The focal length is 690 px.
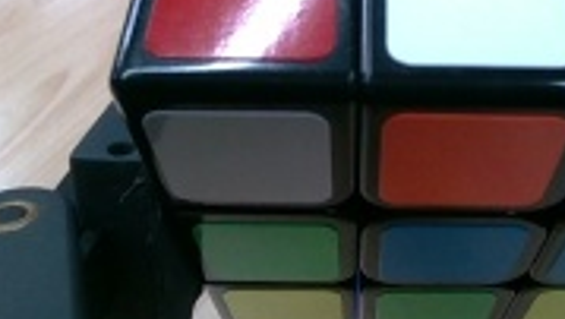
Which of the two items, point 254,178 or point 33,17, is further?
point 33,17

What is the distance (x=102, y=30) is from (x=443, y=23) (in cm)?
28.2

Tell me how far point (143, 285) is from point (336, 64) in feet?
0.13

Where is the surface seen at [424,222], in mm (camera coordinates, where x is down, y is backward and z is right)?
(7, -78, 16)

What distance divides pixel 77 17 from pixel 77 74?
0.156ft

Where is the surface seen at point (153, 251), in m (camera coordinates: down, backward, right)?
(0.010, -0.081, -0.014)

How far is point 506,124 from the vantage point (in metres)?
0.06

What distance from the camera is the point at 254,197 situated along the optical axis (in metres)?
0.08

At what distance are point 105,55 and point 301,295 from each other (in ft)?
0.77

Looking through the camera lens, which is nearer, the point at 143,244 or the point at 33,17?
the point at 143,244

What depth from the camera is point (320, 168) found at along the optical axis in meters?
0.07

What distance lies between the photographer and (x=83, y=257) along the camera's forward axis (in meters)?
0.08

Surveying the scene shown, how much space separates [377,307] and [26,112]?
0.22 m

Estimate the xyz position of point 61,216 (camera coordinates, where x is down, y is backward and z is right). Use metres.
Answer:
(0.006, -0.075, -0.023)

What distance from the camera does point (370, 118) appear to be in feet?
0.20

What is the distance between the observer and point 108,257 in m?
0.08

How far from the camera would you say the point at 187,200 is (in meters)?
0.08

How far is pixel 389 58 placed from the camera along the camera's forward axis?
0.06 meters

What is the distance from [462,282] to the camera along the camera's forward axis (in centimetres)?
9.0
